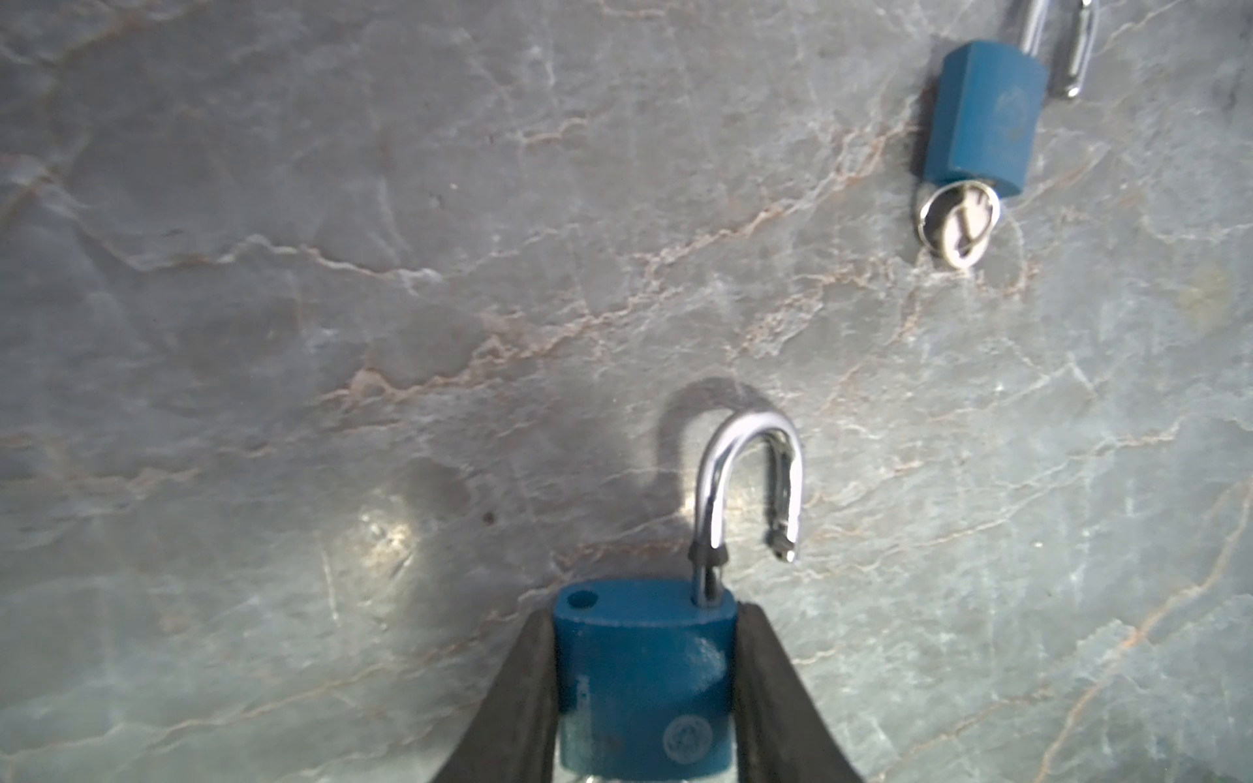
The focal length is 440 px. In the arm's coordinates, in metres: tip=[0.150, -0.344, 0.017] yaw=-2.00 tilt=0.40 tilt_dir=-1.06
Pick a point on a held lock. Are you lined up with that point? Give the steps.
Held lock: pixel (645, 684)
Where the gripper would land: (631, 639)
Gap right in the picture ≈ 0.000 m
Gap up in the picture ≈ 0.001 m
Picture right, in the arm's axes = (cos(yaw), sin(yaw)) = (cos(-2.00), sin(-2.00)) = (-0.416, -0.909)
Picture up, in the arm's axes = (-sin(yaw), cos(yaw)) = (0.909, -0.416)
Move = gap right × picture right + gap up × picture up = 0.000 × (-0.416, -0.909) + 0.001 × (0.909, -0.416) = (0.001, 0.000) m
Target = tip + move = (0.150, -0.344) + (0.001, 0.000) = (0.151, -0.344) m
Length of the move = √(0.001² + 0.000²) = 0.001 m
Lined up (within 0.02 m)? 0.001 < 0.02, so yes
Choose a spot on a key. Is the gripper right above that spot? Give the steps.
Key: pixel (960, 220)
Where the gripper would land: (631, 639)
Gap right in the picture ≈ 0.079 m
Gap up in the picture ≈ 0.085 m
Picture right, in the arm's axes = (cos(yaw), sin(yaw)) = (cos(-2.00), sin(-2.00)) = (-0.416, -0.909)
Picture up, in the arm's axes = (-sin(yaw), cos(yaw)) = (0.909, -0.416)
Move = gap right × picture right + gap up × picture up = 0.079 × (-0.416, -0.909) + 0.085 × (0.909, -0.416) = (0.044, -0.107) m
Target = tip + move = (0.150, -0.344) + (0.044, -0.107) = (0.194, -0.451) m
Length of the move = √(0.044² + (-0.107)²) = 0.116 m
Lined up (within 0.02 m)? 0.116 ≥ 0.02, so no
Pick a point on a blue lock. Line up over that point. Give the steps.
Blue lock: pixel (983, 115)
Where the gripper would land: (631, 639)
Gap right in the picture ≈ 0.077 m
Gap up in the picture ≈ 0.103 m
Picture right, in the arm's axes = (cos(yaw), sin(yaw)) = (cos(-2.00), sin(-2.00)) = (-0.416, -0.909)
Picture up, in the arm's axes = (-sin(yaw), cos(yaw)) = (0.909, -0.416)
Move = gap right × picture right + gap up × picture up = 0.077 × (-0.416, -0.909) + 0.103 × (0.909, -0.416) = (0.062, -0.113) m
Target = tip + move = (0.150, -0.344) + (0.062, -0.113) = (0.212, -0.457) m
Length of the move = √(0.062² + (-0.113)²) = 0.129 m
Lined up before the move (within 0.02 m)? 0.129 ≥ 0.02, so no
